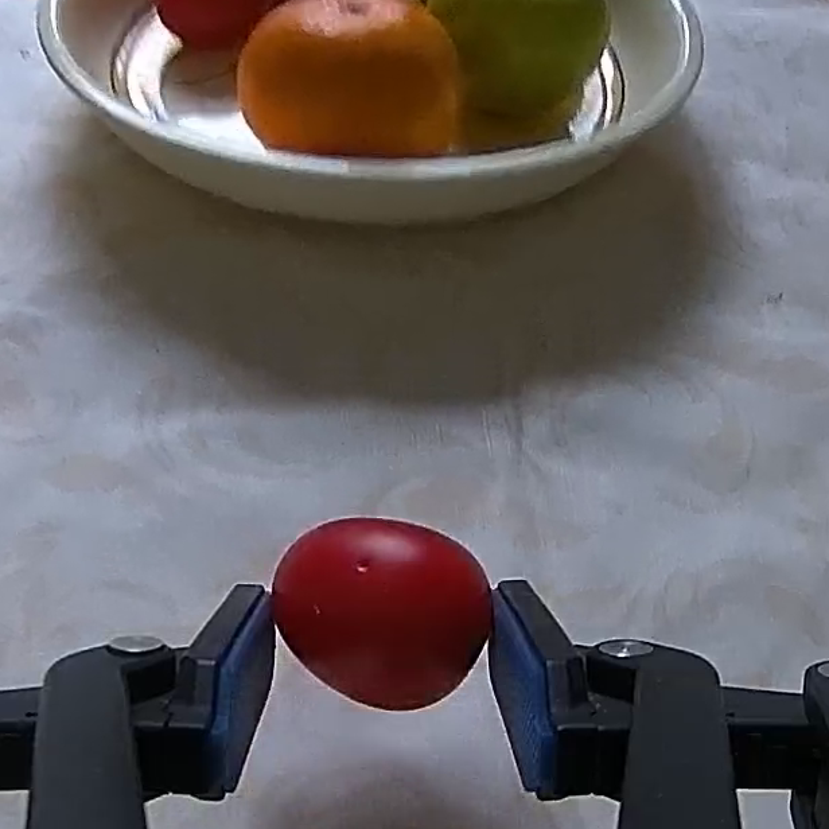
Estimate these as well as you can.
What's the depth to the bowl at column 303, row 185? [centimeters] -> 22.8 cm.
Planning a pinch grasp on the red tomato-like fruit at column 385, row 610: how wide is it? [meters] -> 0.032 m.
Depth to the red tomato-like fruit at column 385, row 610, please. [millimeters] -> 137 mm.
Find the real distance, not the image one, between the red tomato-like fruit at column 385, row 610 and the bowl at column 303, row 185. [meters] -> 0.120 m.
